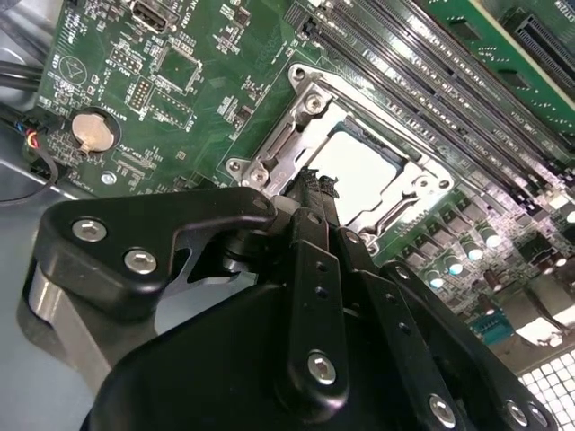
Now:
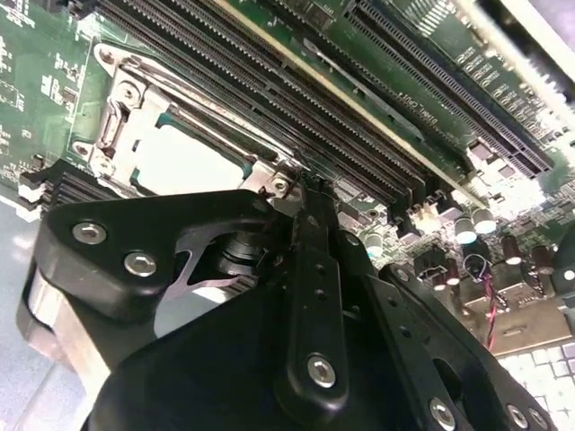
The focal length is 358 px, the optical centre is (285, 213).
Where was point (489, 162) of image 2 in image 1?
out of view
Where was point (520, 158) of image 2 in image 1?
out of view
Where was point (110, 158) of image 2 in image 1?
[269, 169]
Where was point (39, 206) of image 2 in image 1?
hidden
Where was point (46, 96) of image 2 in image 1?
[219, 115]
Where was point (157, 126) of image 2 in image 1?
[330, 133]
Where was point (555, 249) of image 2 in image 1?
out of view
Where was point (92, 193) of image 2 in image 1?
hidden
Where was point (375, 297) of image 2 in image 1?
on the gripper
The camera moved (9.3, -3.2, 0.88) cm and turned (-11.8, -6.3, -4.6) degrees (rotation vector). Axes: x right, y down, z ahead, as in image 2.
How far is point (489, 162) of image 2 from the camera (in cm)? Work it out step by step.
Same point in image 1: out of view, so can't triangulate
Estimated depth ≈ 13.3 cm
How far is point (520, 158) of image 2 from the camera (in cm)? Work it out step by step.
Same point in image 1: out of view, so can't triangulate
Estimated depth ≈ 12.1 cm
